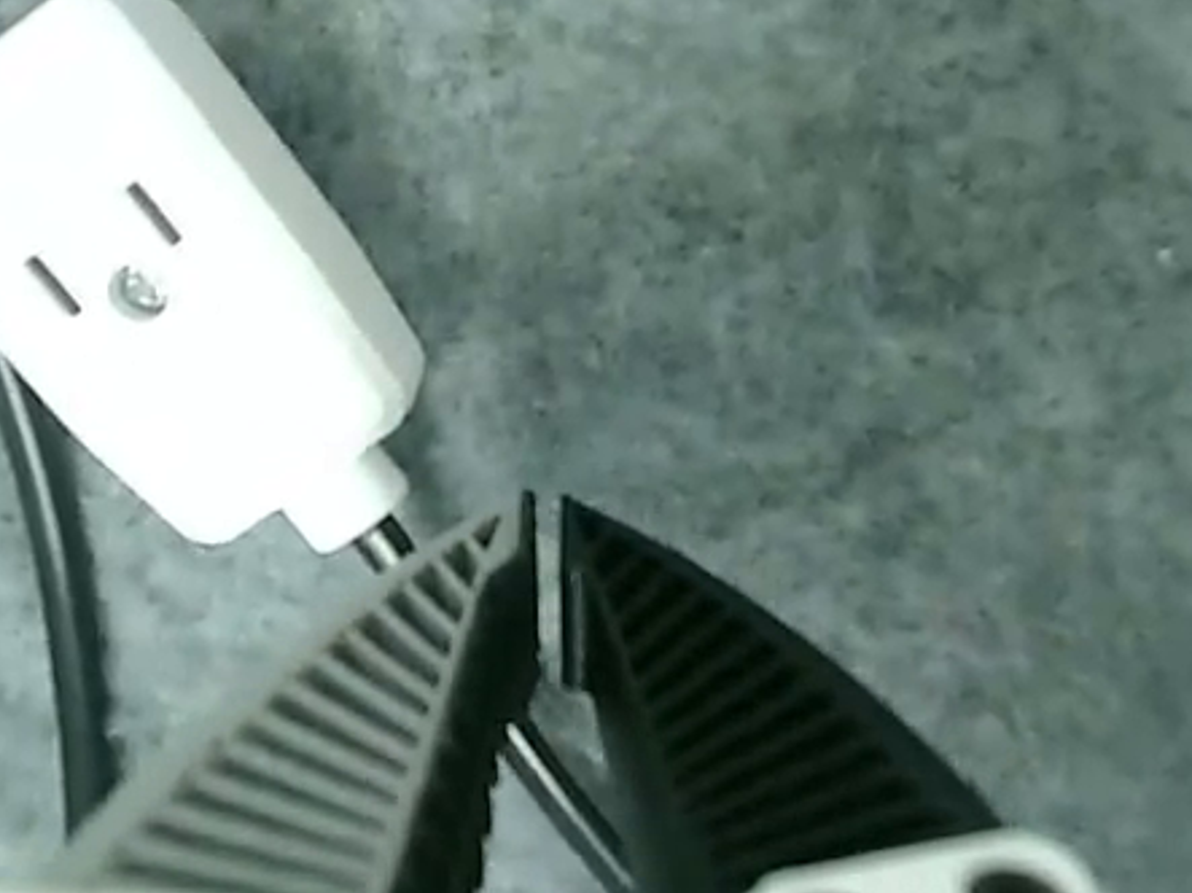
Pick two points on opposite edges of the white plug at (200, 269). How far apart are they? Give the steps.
Real size ~ 3.2 cm
Opposite edges: (41, 394), (311, 184)
Size in pixels = sqrt((311 - 41)**2 + (394 - 184)**2) = 342 px
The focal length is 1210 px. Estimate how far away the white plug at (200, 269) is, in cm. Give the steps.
Depth = focal length * real size / size in pixels = 1210 * 3.2 / 342 = 11.3 cm
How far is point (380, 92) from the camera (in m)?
0.13
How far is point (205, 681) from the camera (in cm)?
14.0
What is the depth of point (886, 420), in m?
0.13
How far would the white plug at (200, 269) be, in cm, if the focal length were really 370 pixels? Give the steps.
Depth = focal length * real size / size in pixels = 370 * 3.2 / 342 = 3.5 cm
